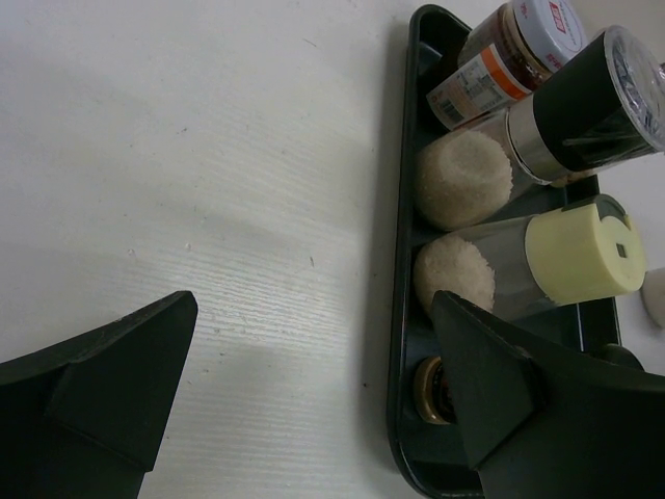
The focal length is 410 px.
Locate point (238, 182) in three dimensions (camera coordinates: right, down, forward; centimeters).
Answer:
(-4.5, -3.8, 21.0)

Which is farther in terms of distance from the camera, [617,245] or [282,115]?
[282,115]

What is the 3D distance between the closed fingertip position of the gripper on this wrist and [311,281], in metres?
0.069

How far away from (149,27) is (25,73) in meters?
0.065

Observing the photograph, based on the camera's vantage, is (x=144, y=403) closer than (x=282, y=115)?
Yes

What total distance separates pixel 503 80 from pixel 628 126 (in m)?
0.108

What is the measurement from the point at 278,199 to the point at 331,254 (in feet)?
0.140

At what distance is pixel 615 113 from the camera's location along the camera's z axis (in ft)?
0.563

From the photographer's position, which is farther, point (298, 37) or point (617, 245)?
point (298, 37)

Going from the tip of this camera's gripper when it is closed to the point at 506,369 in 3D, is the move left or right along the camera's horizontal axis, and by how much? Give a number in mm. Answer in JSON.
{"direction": "right", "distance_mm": 45}

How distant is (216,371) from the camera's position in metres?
0.180

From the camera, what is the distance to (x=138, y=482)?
0.107 meters

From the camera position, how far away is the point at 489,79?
26.5 centimetres

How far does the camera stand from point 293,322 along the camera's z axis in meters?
0.206

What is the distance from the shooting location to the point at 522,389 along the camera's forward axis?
3.22 inches

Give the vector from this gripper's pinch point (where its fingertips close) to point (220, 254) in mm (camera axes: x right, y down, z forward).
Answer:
(-45, -17, 46)

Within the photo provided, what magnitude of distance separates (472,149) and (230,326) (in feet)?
0.559

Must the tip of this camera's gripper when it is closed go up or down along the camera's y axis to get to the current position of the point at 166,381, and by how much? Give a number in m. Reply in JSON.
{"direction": "down", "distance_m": 0.022}

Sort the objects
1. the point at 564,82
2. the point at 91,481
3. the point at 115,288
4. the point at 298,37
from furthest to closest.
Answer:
the point at 298,37 → the point at 564,82 → the point at 115,288 → the point at 91,481

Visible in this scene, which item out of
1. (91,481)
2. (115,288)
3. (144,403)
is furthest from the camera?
(115,288)

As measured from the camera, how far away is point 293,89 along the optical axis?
24.6 centimetres

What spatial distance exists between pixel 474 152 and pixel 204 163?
15.3 centimetres

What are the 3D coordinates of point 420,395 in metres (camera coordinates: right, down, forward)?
(0.054, 0.079, 0.227)

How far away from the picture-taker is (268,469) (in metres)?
0.181

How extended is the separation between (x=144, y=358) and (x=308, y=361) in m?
0.106

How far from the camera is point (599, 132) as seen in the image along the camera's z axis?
0.181m

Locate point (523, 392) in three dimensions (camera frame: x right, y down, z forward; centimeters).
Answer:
(4.0, 2.8, 8.2)
